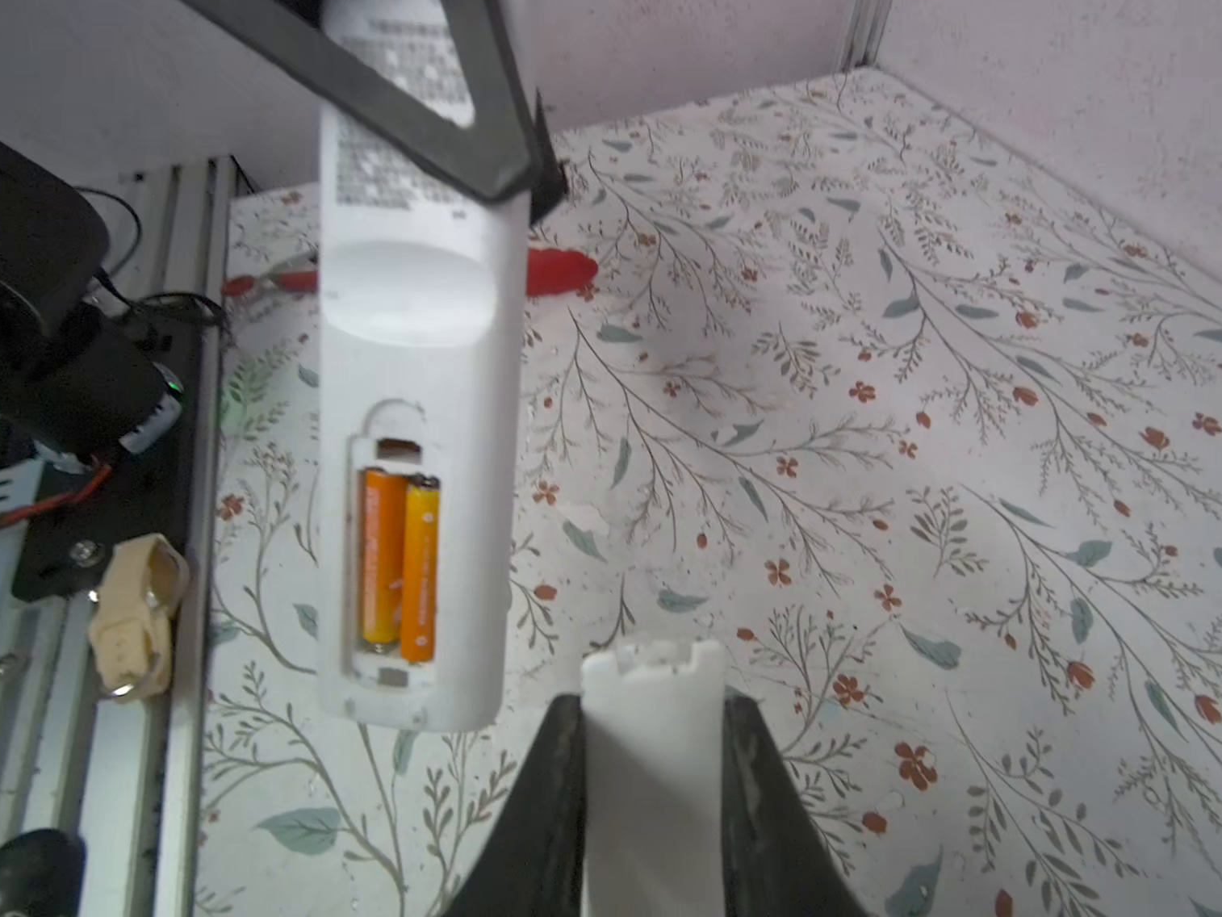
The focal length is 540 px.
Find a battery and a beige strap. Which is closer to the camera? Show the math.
Battery: pixel (420, 555), depth ≈ 13.4 cm
Beige strap: pixel (140, 588), depth ≈ 23.9 cm
Compare the depths: 13.4 < 23.9
Closer: battery
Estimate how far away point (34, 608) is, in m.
0.26
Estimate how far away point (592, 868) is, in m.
0.09
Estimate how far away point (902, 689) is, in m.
0.25
